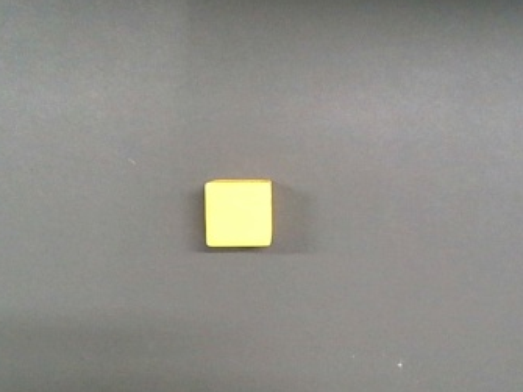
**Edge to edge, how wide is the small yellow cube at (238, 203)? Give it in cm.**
5.0cm

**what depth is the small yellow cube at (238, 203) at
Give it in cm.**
46.3cm

